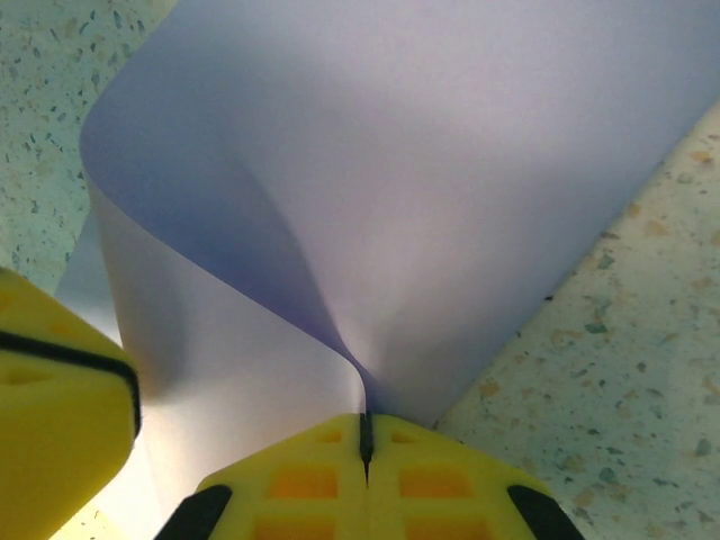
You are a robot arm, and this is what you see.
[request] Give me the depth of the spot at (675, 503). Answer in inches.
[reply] Approximately 3.0 in.
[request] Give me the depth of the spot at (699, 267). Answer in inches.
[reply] Approximately 2.8 in.
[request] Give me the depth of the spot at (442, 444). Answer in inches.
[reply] Approximately 2.9 in.
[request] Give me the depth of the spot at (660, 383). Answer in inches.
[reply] Approximately 2.9 in.
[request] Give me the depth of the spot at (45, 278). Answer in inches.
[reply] Approximately 4.8 in.
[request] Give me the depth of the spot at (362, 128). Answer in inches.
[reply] Approximately 3.3 in.
